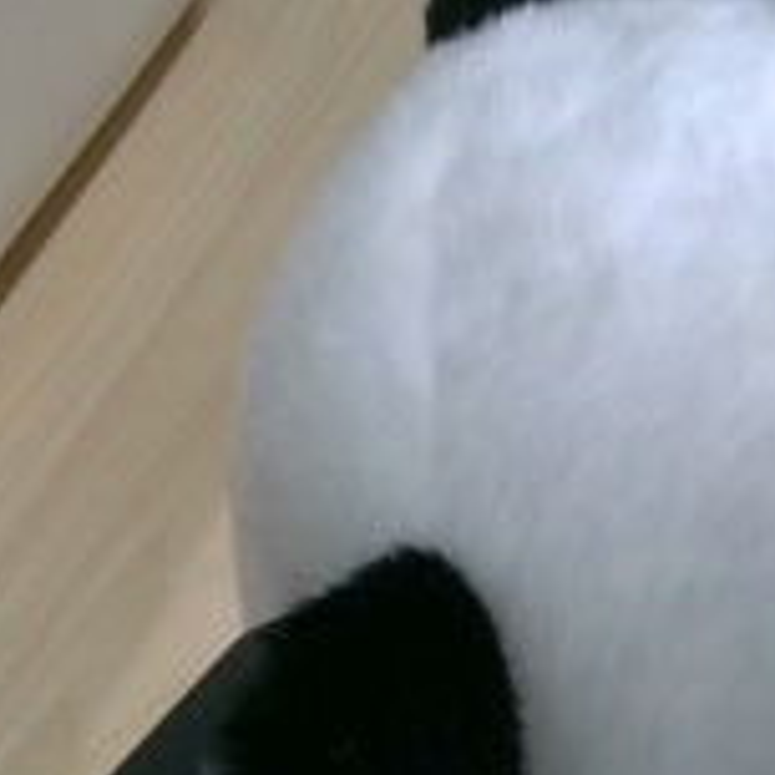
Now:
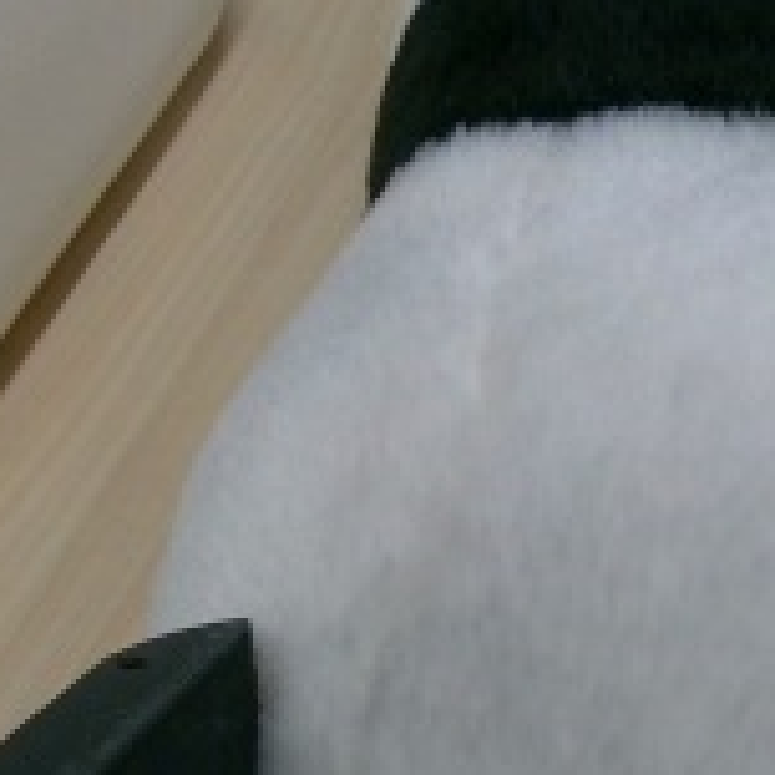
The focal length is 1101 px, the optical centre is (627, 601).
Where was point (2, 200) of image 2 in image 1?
[2, 139]
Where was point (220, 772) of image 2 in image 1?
on the gripper
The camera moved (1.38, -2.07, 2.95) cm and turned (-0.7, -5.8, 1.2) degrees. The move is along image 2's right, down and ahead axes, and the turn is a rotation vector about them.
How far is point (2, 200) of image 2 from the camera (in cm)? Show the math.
Same point in image 1: (2, 139)
Lens distortion: small
Corrected for the turn = (2, 139) rotated by (0.7, 5.8, -1.2) degrees = (130, 158)
Disparity in x = 130 - 2 = 128 px
Pixels from centre = 130 - 627 = -497 px
Depth = (focal length * move right - pixels from centre * move ahead) / disparity = (1101 * 1.38 - (-497) * 2.95) / 128 = (1519.38 - (-1466.15)) / 128 = 2985.53 / 128 = 23.3 cm
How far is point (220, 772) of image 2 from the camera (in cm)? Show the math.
Same point in image 1: it moves with the camera, so can't triangulate
Depth by eye: about 8.3 cm
